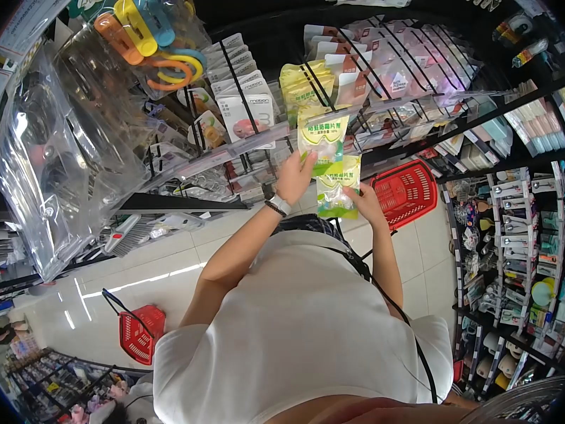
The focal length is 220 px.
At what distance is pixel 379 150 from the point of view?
4.289 feet

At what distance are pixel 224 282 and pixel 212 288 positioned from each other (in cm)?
2.4

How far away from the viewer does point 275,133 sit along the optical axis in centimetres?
33.2

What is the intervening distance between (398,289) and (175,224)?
885mm

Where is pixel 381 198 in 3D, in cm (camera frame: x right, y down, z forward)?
(72.3, -10.0, 147.4)

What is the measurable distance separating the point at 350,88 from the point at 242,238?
385 mm

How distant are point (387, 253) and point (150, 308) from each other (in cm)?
189.7

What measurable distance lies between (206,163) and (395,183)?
153.5cm

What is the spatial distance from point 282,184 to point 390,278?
1.034ft

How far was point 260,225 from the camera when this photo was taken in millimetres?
409

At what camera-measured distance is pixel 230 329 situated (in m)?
0.21

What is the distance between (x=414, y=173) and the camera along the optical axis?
1280 millimetres

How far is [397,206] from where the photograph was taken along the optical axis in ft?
4.79

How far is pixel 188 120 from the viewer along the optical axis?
47.5 cm

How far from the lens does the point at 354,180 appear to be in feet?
1.65

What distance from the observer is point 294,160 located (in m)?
0.41

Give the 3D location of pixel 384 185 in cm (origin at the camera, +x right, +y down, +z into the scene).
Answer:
(75.8, -19.4, 149.2)

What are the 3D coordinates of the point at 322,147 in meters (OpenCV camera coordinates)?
(0.079, -0.129, 0.417)
